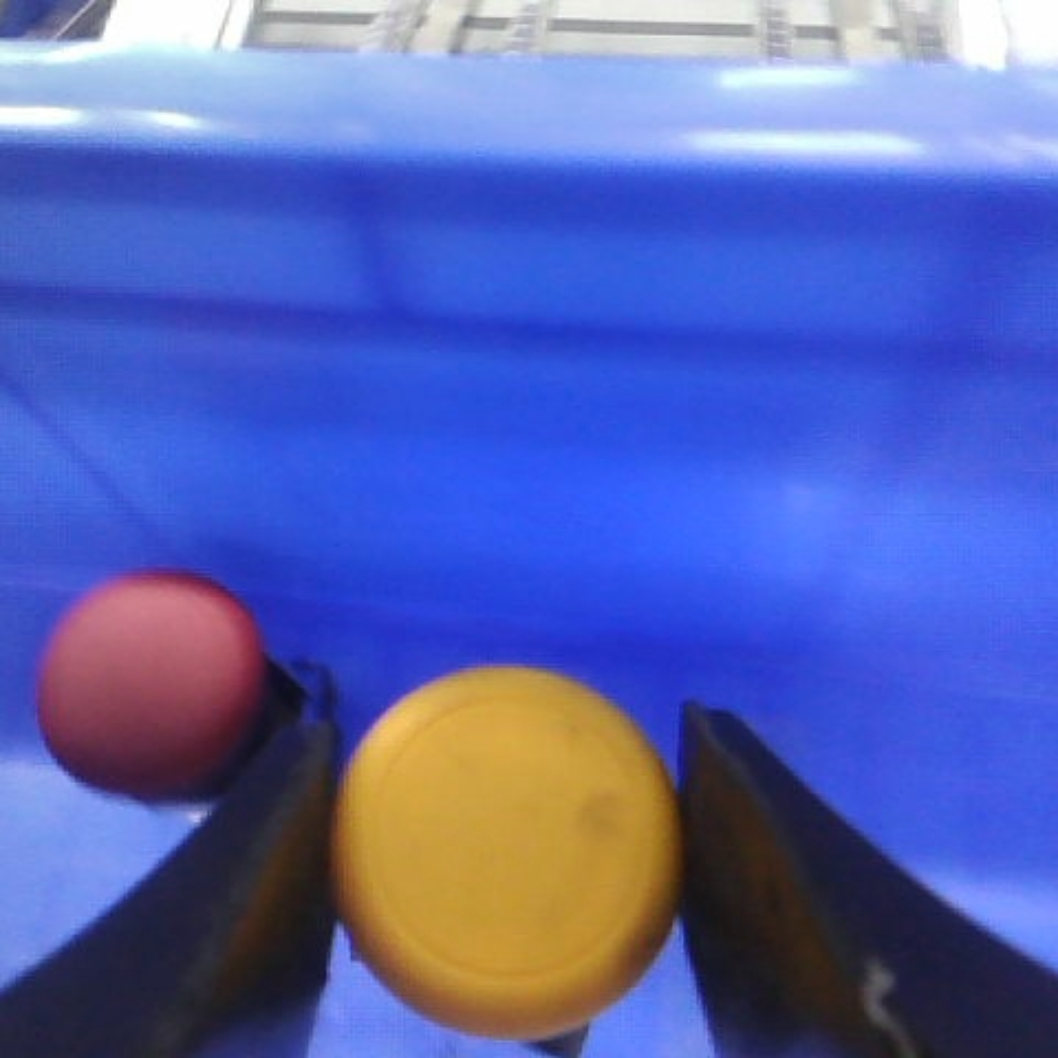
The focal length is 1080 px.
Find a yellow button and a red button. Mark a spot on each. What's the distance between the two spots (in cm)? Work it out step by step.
Yellow button: pixel (508, 849), depth: about 10.8 cm
Red button: pixel (148, 682), depth: about 17.9 cm
Gap across the image: about 5.9 cm
Depth gap = 17.9 - 10.8 = 7.1 cm
Straight-line distance = sqrt(gap across the image^2 + depth gap^2) = sqrt(5.9^2 + 7.1^2) = 9.2 cm
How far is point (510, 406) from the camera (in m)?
0.16
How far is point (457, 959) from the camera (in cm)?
10.4
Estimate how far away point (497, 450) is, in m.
0.17
